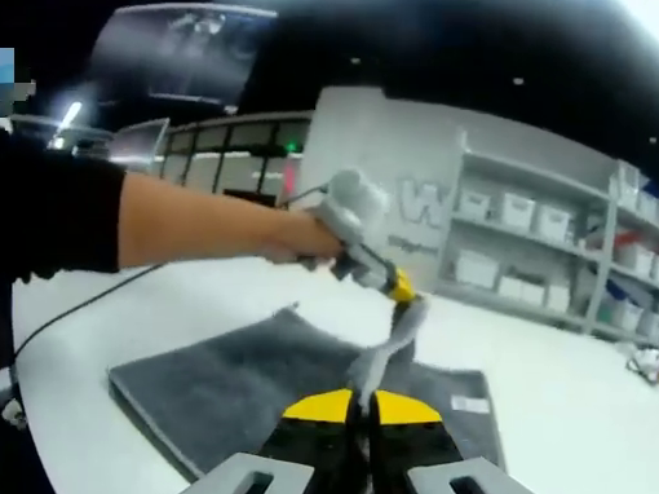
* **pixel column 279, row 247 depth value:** 12.3 inches
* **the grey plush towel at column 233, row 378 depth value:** 9.9 inches
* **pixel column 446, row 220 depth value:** 77.7 inches
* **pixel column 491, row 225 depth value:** 72.5 inches
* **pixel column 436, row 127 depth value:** 102.8 inches
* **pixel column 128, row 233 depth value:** 7.5 inches
